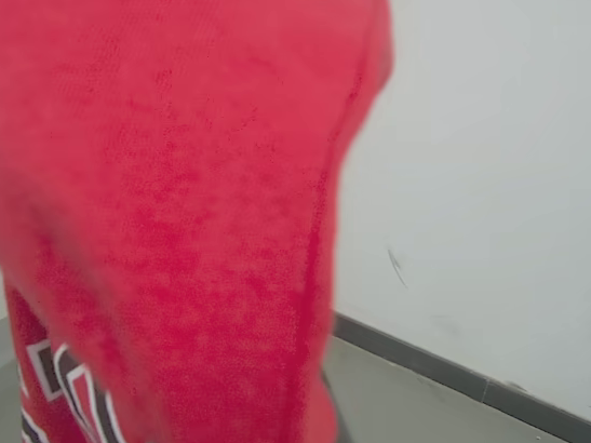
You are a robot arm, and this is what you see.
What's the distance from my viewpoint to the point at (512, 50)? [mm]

approx. 669 millimetres

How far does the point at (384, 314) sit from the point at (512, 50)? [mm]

approx. 429 millimetres

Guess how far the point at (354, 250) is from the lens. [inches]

approx. 35.2 inches

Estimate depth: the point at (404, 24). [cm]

approx. 72.9 centimetres

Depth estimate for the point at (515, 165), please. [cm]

approx. 71.0 centimetres

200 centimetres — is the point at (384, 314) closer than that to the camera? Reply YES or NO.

YES

